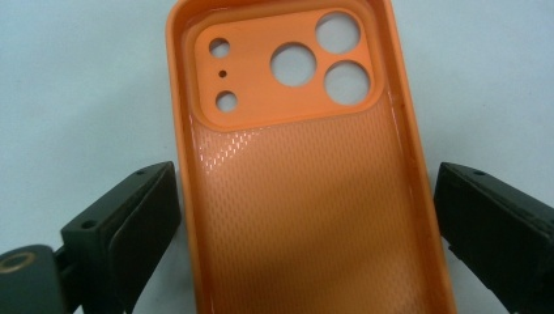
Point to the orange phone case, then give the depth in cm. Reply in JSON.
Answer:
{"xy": [307, 196], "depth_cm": 9.7}

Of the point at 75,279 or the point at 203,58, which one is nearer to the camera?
the point at 75,279

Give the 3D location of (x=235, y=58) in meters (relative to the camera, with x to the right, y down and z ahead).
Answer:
(-0.015, -0.036, 0.103)

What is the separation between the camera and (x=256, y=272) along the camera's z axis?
94mm

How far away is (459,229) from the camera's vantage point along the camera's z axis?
7.7 centimetres

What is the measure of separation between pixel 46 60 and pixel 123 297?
0.328 ft

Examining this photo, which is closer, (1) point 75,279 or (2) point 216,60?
(1) point 75,279

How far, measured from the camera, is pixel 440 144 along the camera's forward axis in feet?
0.335

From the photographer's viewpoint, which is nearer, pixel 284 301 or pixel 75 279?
pixel 75 279

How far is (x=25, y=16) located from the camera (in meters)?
0.111

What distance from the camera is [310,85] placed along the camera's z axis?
103 mm

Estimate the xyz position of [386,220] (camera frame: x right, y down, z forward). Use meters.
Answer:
(0.037, 0.022, 0.096)

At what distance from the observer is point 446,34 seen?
108 millimetres

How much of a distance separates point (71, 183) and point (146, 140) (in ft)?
0.103

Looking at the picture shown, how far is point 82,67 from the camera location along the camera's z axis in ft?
0.355

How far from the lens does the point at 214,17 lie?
10.3cm

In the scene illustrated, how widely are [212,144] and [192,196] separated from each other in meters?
0.022

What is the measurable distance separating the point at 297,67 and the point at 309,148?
0.032m
